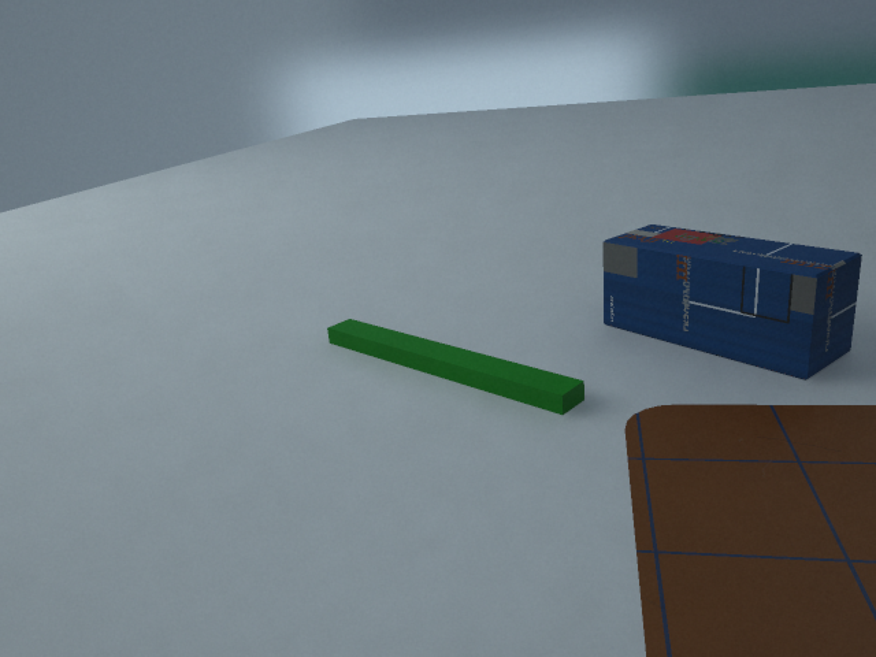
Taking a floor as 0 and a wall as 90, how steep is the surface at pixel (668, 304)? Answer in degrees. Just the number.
90
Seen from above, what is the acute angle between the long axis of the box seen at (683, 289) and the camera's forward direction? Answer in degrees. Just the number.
37
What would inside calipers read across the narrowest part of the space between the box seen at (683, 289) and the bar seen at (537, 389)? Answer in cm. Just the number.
5.5
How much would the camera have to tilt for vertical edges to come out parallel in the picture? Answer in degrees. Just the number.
21
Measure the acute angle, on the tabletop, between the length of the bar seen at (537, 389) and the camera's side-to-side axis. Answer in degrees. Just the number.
43
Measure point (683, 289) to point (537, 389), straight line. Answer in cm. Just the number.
7.0
